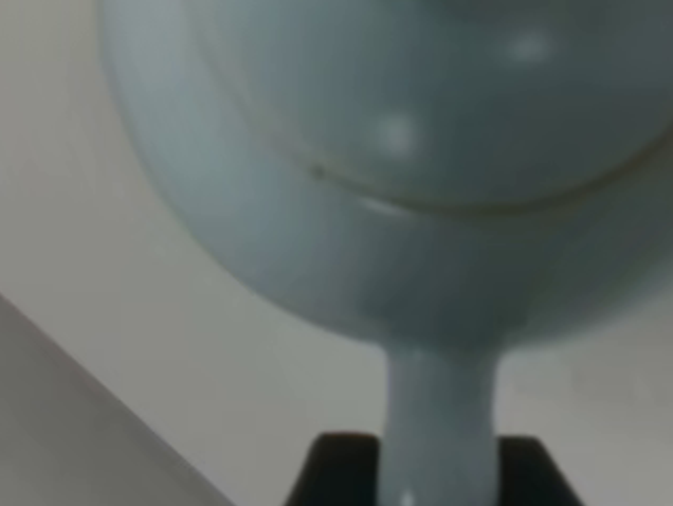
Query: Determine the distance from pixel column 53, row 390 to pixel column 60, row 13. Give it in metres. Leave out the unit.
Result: 0.163
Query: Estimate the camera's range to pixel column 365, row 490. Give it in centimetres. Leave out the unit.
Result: 10.2
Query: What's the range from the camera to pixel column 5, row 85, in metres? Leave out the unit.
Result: 0.339
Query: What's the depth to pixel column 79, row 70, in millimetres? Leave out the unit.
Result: 318
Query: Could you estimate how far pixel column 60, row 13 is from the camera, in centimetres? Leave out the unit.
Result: 30.7
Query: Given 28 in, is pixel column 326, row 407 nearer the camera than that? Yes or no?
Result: Yes
